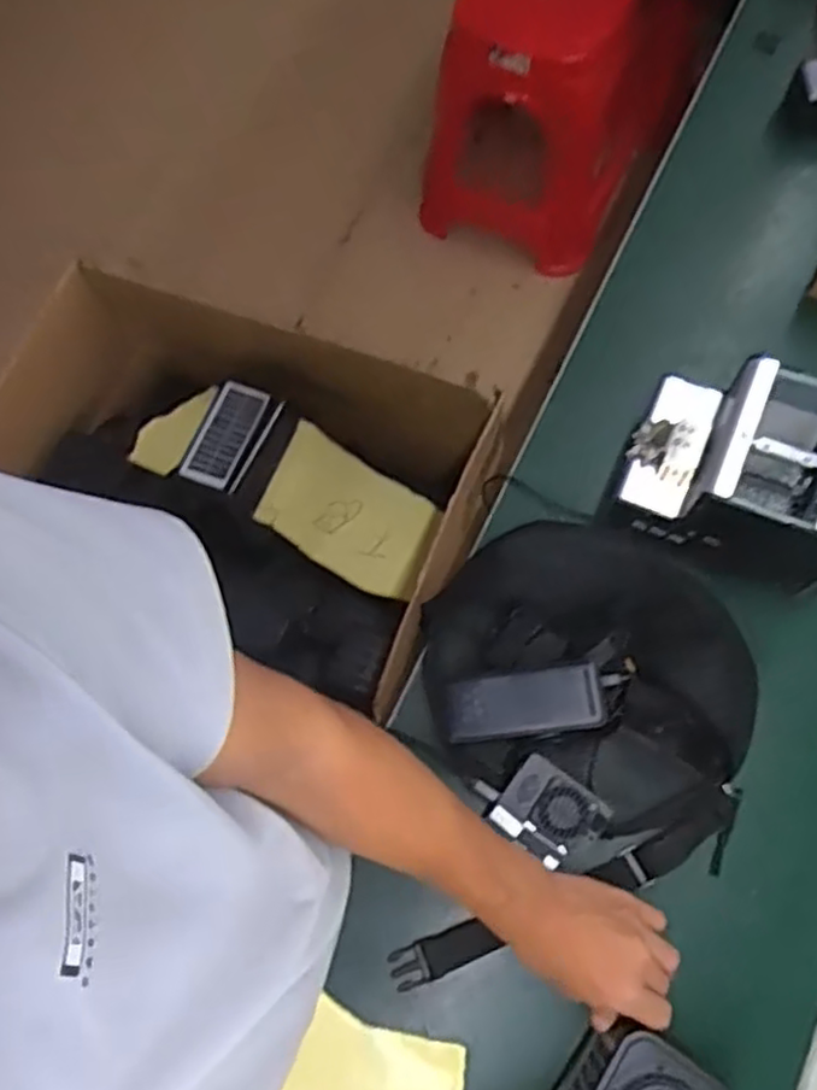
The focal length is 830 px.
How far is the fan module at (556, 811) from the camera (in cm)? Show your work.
Opposite edges: (515, 773), (598, 837)
Physical size ≈ 8.3 cm
Apparent size = √((598 − 515)² + (837 − 773)²) = 105 px
Distance = focal length × physical size ÷ apparent size = 830 × 8.3 ÷ 105 = 65.6 cm
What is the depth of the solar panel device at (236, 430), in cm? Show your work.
Opposite edges: (257, 389), (205, 487)
Physical size ≈ 14.0 cm
Apparent size = √((257 − 205)² + (487 − 389)²) = 111 px
Distance = focal length × physical size ÷ apparent size = 830 × 14.0 ÷ 111 = 104.7 cm
